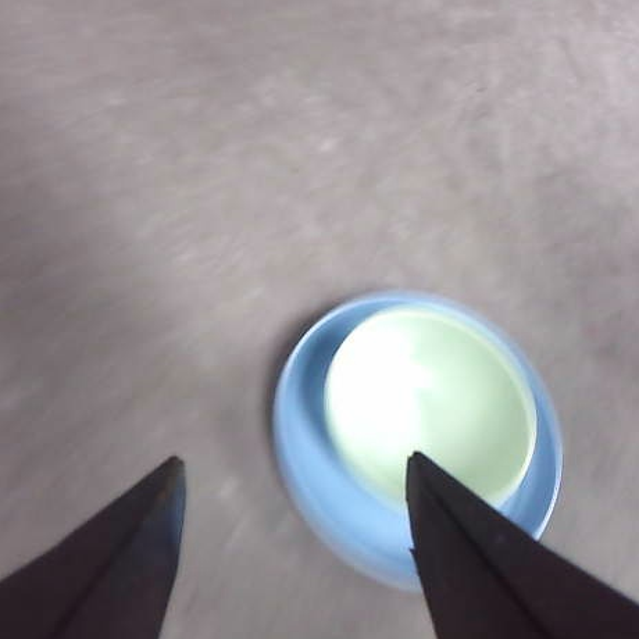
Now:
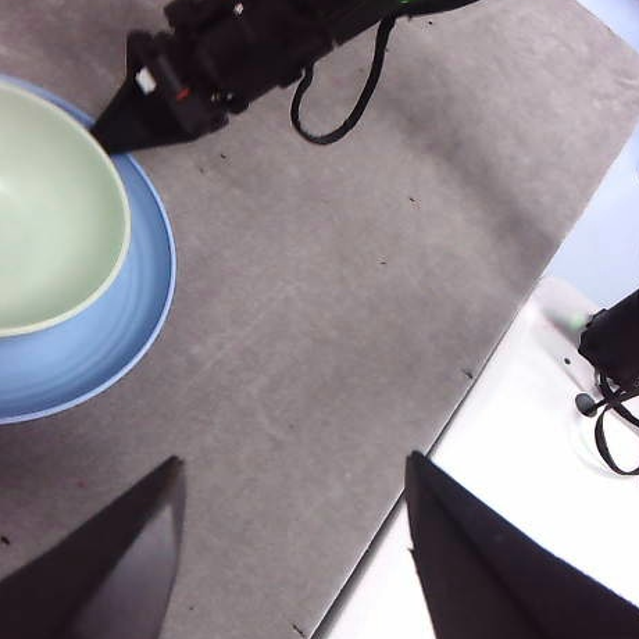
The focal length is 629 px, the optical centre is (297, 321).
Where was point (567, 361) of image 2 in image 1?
out of view
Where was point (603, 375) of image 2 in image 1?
out of view
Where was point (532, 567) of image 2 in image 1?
on the gripper
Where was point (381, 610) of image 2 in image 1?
out of view
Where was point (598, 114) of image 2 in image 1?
out of view
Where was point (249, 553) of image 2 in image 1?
out of view
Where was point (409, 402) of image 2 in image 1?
out of view
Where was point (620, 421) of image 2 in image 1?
out of view
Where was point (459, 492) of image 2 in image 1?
on the gripper
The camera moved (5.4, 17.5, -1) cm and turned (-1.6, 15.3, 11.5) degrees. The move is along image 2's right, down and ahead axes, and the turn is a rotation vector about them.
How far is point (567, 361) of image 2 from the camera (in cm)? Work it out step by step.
In image 1: out of view, so can't triangulate
Depth by eye ≈ 51.1 cm
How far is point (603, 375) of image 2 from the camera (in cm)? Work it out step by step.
In image 1: out of view, so can't triangulate
Depth by eye ≈ 50.5 cm
